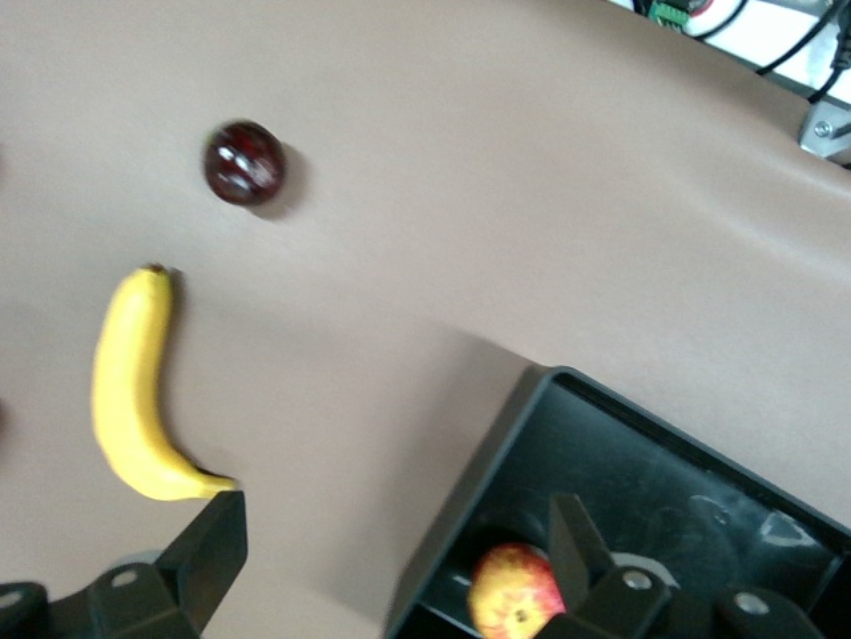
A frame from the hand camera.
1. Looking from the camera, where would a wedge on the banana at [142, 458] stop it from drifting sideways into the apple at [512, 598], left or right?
right
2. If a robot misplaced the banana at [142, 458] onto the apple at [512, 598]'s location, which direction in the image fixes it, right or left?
left
